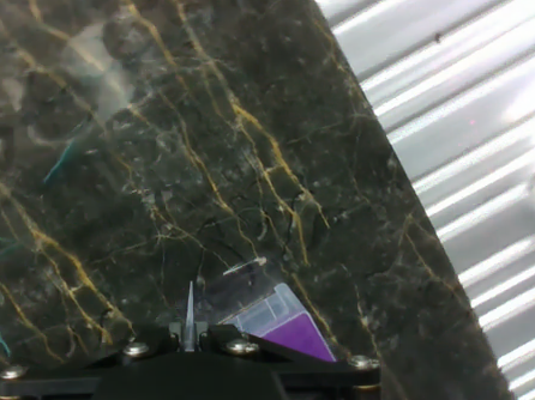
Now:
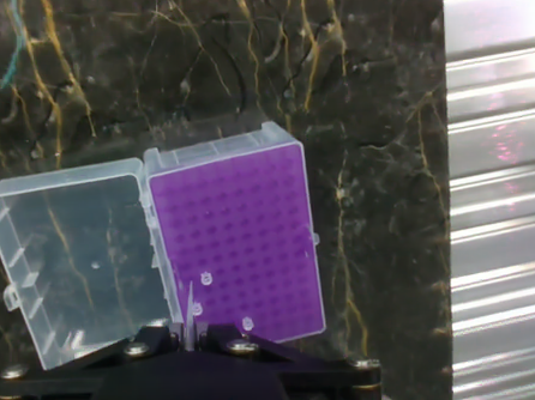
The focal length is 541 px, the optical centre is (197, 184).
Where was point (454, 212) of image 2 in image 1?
[474, 303]
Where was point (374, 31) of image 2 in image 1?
[340, 187]
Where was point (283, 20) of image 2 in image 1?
[262, 206]
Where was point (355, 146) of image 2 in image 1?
[363, 279]
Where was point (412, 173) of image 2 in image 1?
[422, 284]
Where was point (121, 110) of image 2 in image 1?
[155, 316]
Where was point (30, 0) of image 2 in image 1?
[62, 262]
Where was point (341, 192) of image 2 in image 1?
[365, 319]
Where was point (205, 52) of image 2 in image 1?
[207, 250]
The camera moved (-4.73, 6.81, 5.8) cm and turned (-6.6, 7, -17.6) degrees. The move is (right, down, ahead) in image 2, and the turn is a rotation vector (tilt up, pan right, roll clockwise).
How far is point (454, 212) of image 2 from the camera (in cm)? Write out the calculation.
In image 1: (474, 303)
Lens distortion: small
Without the rotation = (474, 303) rotated by (6.6, -7, 17.6) degrees = (355, 298)
Disparity in x = 355 - 454 = -99 px
Pixels from centre = 355 - 197 = 158 px
Depth = (focal length * move right - pixels from centre * move ahead) / disparity = (541 * (-4.73) - 158 * 5.8) / (-99) = (-2558.93 - 916.4) / (-99) = -3475.33 / (-99) = 35.1 cm
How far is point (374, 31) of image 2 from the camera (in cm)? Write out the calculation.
In image 1: (340, 187)
Lens distortion: small
Without the rotation = (340, 187) rotated by (6.6, -7, 17.6) degrees = (274, 158)
Disparity in y = 158 - 31 = 127 px
Pixels from centre = 158 - 184 = -26 px
Depth = (focal length * move down - pixels from centre * move ahead) / disparity = (541 * 6.81 - (-26) * 5.8) / 127 = (3684.21 - (-150.8)) / 127 = 3835.01 / 127 = 30.2 cm
